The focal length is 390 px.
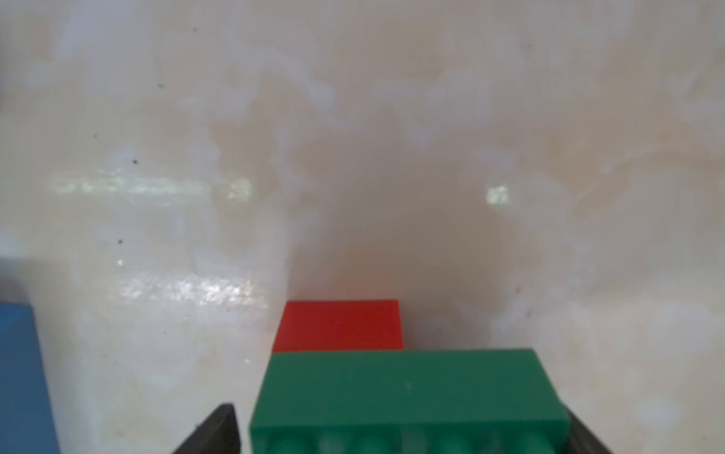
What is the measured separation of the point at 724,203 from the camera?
0.100 meters

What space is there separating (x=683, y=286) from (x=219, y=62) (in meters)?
0.139

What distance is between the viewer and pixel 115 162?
0.329 feet

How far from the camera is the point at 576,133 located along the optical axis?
94mm

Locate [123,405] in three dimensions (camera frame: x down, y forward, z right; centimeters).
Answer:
(5.2, 13.0, -7.4)

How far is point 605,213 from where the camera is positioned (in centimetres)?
10.2

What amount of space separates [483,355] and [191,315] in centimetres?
8.2

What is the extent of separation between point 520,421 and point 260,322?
0.243 feet

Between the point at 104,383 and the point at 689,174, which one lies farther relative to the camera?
the point at 104,383

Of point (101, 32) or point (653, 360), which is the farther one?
point (653, 360)

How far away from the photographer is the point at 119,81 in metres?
0.093

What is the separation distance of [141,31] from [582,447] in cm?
12.4

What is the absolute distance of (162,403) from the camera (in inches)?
5.09

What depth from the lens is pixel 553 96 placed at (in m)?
0.091

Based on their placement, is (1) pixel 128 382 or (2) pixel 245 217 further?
(1) pixel 128 382

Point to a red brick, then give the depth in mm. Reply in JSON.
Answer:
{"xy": [339, 324], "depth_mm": 105}

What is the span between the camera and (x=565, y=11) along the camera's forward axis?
84 mm

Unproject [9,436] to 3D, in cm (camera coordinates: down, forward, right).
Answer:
(5.4, 11.7, -9.6)
